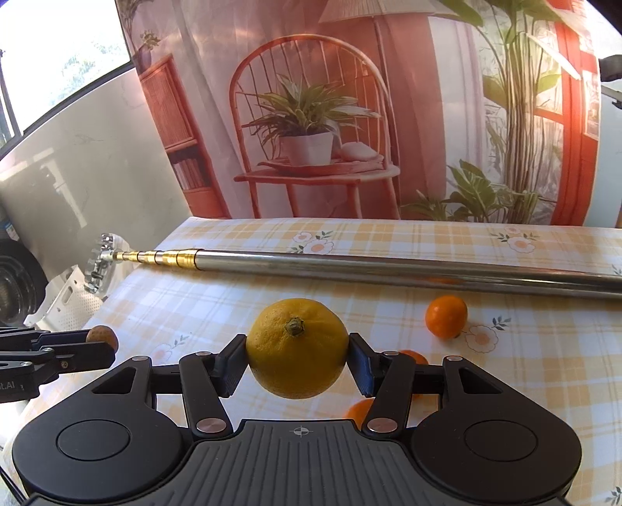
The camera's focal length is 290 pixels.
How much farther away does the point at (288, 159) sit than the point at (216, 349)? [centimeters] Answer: The point at (288, 159) is 43.8 cm farther back.
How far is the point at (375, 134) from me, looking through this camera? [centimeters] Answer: I'd say 58.6 cm.
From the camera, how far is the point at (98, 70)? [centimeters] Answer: About 285.0 cm from the camera.
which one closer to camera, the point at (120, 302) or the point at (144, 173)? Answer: I'd say the point at (120, 302).
